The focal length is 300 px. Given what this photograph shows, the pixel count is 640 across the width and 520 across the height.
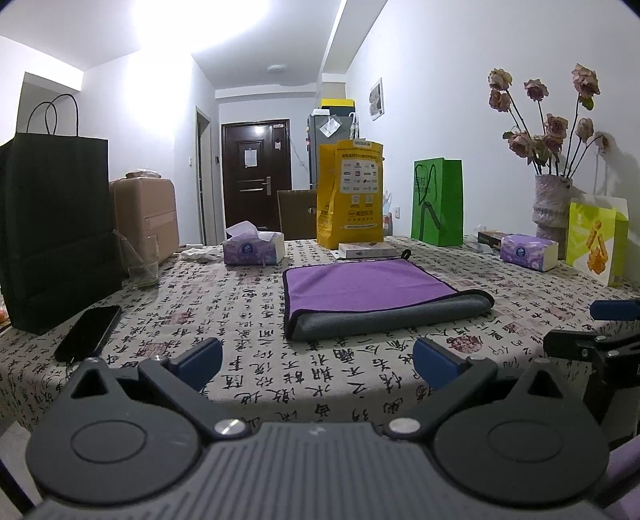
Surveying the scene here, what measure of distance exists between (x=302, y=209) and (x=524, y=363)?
134.9 cm

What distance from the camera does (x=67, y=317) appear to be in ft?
1.214

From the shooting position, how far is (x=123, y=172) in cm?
252.1

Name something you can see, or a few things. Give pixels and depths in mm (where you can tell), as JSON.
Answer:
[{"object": "phone", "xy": [87, 331], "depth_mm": 320}, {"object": "light green bag", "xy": [597, 241]}, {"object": "purple towel", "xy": [361, 285], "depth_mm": 513}, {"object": "patterned tablecloth", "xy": [241, 331], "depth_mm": 365}, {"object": "black paper bag", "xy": [55, 224]}, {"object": "glass", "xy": [142, 260]}]

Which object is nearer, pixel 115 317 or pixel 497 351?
pixel 497 351

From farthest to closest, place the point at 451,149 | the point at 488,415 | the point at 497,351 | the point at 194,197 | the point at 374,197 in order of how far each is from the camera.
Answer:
the point at 194,197 → the point at 451,149 → the point at 374,197 → the point at 497,351 → the point at 488,415

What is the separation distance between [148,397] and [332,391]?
7.75 inches

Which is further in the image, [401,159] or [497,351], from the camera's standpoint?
[401,159]

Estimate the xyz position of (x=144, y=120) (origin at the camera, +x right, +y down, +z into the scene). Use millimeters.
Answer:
(-1814, -1523, 2455)

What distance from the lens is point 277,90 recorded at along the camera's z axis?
418.7 cm

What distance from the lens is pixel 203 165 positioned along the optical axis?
3.936m

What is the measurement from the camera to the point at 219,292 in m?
0.508

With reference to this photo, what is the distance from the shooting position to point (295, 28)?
244.4 cm

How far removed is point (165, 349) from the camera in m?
0.314

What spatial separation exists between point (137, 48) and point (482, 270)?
3746 millimetres

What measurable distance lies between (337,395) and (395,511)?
0.221 meters

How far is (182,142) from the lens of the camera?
2841 mm

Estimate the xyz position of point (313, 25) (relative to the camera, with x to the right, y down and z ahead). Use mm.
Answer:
(-48, -2543, 2384)
